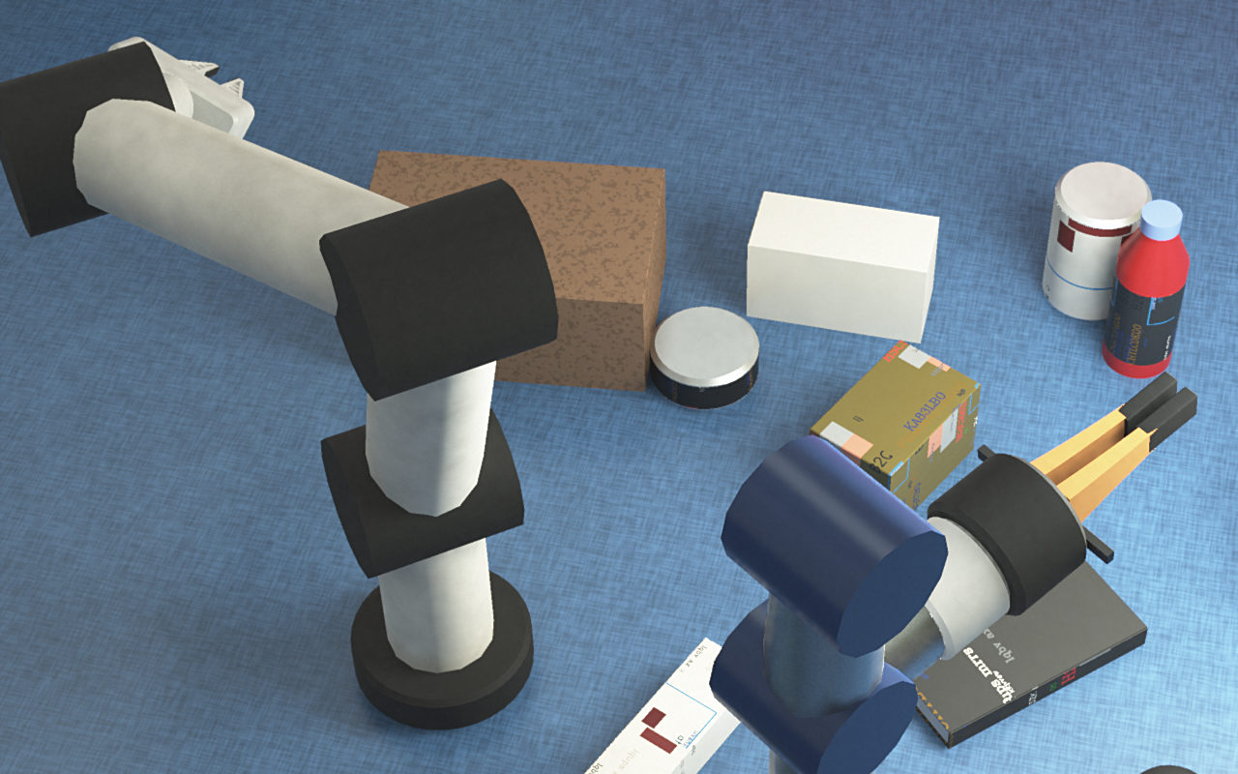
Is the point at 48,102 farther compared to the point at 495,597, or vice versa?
the point at 495,597

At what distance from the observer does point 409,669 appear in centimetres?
177.4

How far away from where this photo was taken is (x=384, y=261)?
1.381 metres

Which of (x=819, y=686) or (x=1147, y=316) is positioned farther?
(x=1147, y=316)

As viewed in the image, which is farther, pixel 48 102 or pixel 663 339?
pixel 663 339

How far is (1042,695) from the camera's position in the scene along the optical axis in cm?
178.2

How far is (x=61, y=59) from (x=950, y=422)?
902 millimetres

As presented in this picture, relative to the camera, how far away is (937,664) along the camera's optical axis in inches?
70.29

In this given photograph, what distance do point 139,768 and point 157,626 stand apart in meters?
0.123

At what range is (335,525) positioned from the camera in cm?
190.8

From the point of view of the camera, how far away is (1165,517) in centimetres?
189.4

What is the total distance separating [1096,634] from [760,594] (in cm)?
24.1

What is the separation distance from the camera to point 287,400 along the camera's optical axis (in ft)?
6.544

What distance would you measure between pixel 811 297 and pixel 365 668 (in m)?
0.482

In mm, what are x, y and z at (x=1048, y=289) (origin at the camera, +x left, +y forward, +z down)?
(-343, 2033, -77)

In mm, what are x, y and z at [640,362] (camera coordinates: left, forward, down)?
(-17, 1965, -19)

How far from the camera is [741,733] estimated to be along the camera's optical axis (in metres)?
1.773
